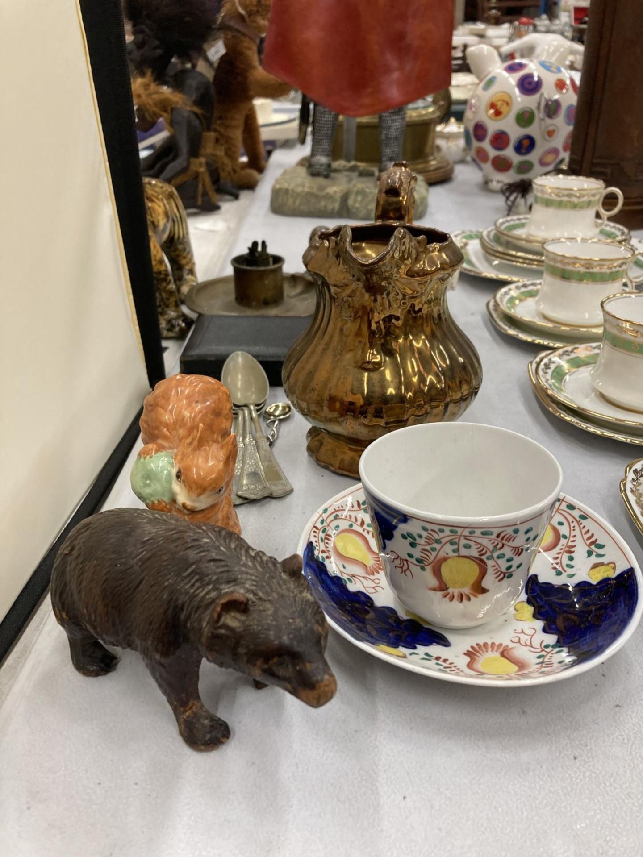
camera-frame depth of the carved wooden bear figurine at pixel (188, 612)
The camera is 0.406 m from the carved wooden bear figurine at pixel (188, 612).
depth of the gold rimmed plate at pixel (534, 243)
The camera is 0.838 m from the gold rimmed plate at pixel (534, 243).
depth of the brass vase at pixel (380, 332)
The camera is 0.540 m from the brass vase at pixel (380, 332).
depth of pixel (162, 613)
The camera is 0.410 m from pixel (162, 613).
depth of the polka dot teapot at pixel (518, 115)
The camera is 1.041 m from the polka dot teapot at pixel (518, 115).
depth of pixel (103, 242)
The camera is 0.573 m from pixel (103, 242).
